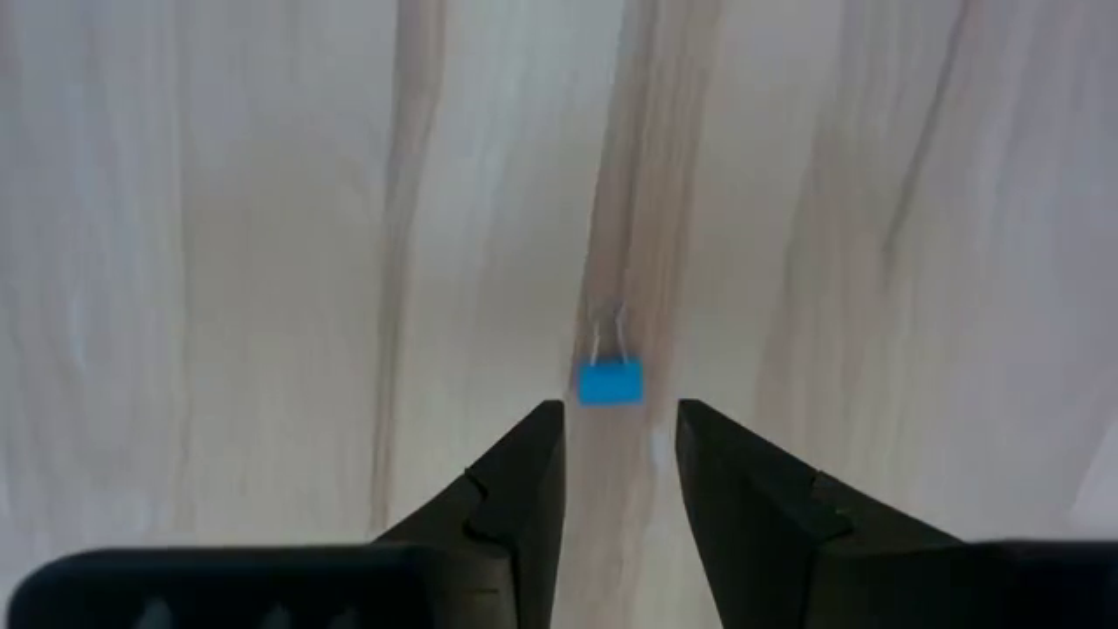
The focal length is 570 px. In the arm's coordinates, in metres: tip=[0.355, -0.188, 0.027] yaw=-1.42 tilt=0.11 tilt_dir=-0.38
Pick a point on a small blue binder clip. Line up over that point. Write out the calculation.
Small blue binder clip: pixel (608, 381)
Going straight down, the gripper lands at: (598, 366)
Offset right in the picture ≈ 0.003 m
Offset up in the picture ≈ -0.005 m
Picture right, in the arm's axes = (cos(yaw), sin(yaw)) = (cos(-1.42), sin(-1.42)) = (0.150, -0.989)
Picture up, in the arm's axes = (-sin(yaw), cos(yaw)) = (0.989, 0.150)
Move = offset right × picture right + offset up × picture up = 0.003 × (0.150, -0.989) + (-0.005) × (0.989, 0.150) = (-0.004, -0.004) m
Goal = tip + move = (0.355, -0.188) + (-0.004, -0.004) = (0.351, -0.192) m
Distance to move = √((-0.004)² + (-0.004)²) = 0.006 m
Lined up before moving (within 0.02 m)? 0.006 < 0.02, so yes
